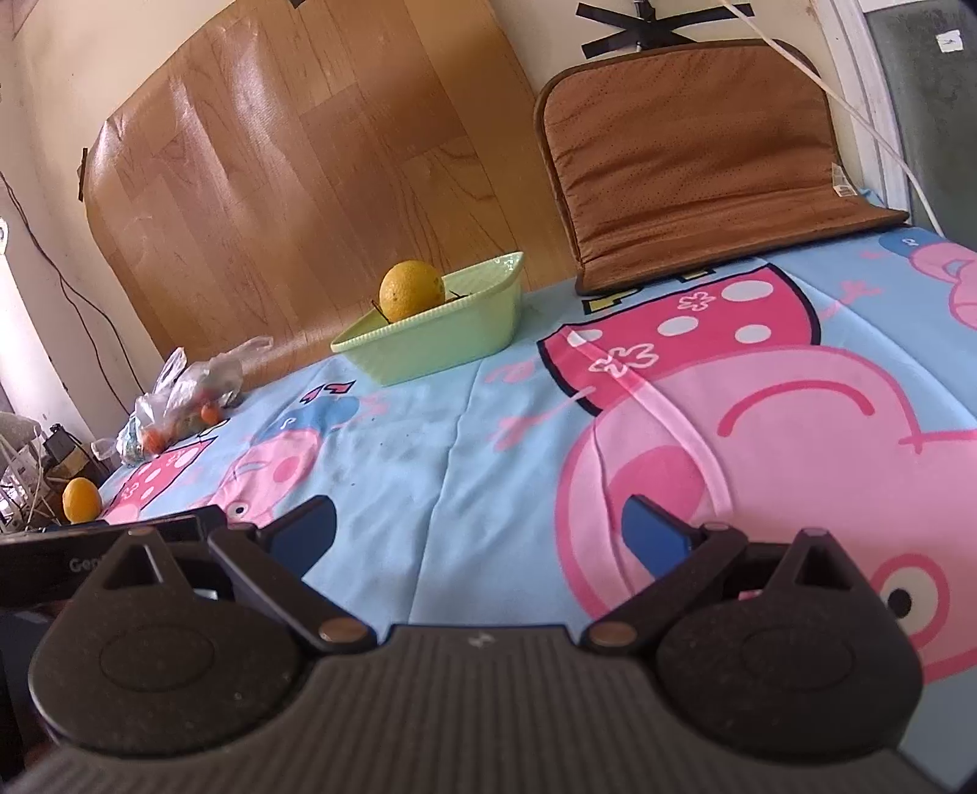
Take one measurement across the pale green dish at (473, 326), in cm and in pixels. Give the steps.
Physical span ≈ 15.5 cm
Opposite edges: (347, 357), (520, 296)
Span in pixels = √((520 − 347)² + (357 − 296)²) = 183 px
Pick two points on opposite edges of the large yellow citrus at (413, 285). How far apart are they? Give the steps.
Physical span ≈ 6.1 cm
Opposite edges: (379, 299), (440, 276)
Span in pixels = √((440 − 379)² + (299 − 276)²) = 65 px
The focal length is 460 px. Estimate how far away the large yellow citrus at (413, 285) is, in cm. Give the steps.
Distance from the camera = focal length × physical span ÷ span in pixels = 460 × 6.1 ÷ 65 = 43.2 cm
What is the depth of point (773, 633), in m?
0.048
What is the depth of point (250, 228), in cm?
56.4
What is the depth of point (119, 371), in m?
0.733
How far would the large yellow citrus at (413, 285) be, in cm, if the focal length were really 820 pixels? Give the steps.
Distance from the camera = focal length × physical span ÷ span in pixels = 820 × 6.1 ÷ 65 = 77.0 cm
